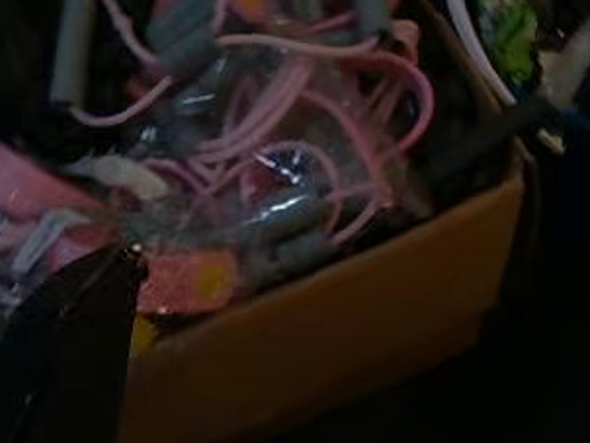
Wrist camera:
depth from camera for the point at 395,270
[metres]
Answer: 0.608 metres
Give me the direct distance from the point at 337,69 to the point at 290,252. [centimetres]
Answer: 15.5 centimetres
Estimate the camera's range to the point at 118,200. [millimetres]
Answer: 595 millimetres
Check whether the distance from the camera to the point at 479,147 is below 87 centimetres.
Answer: yes
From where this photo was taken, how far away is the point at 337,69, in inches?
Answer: 24.7 inches
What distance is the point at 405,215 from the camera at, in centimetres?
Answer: 59.0 centimetres
